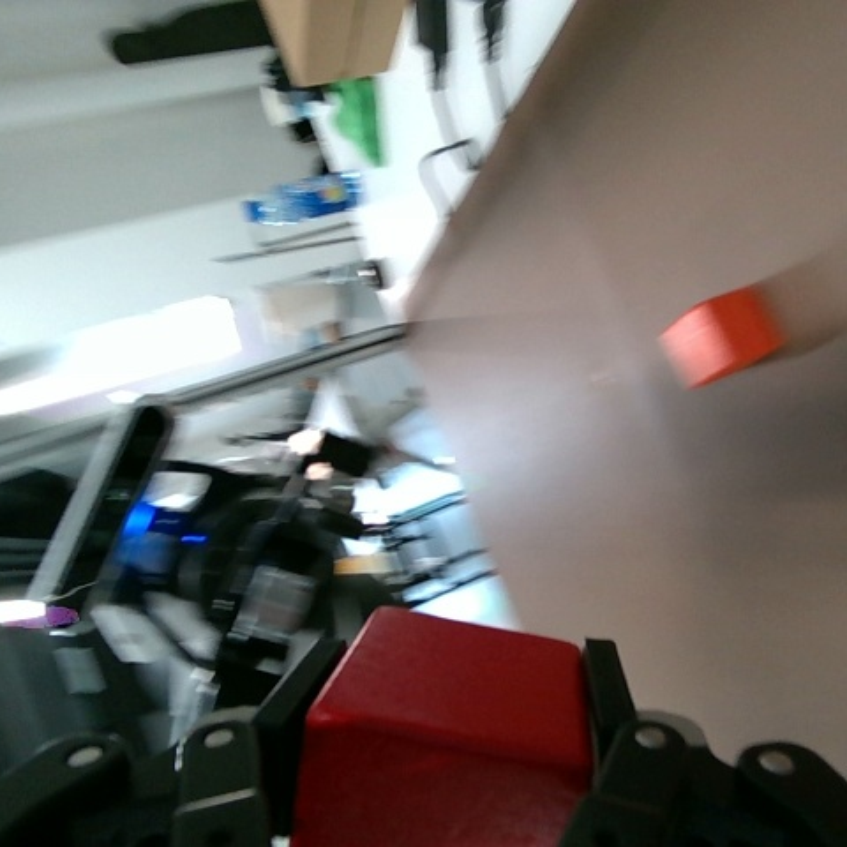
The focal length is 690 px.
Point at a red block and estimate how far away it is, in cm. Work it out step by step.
Location: (447, 731)
Endpoints: (306, 727), (588, 727)
Size in pixels = 588 - 306 = 282 px
Actual size ~ 5.1 cm
Depth = focal length * actual size / size in pixels = 690 * 5.1 / 282 = 12.5 cm
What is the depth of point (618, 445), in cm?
73.6
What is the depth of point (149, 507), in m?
0.332
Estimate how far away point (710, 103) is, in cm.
46.5
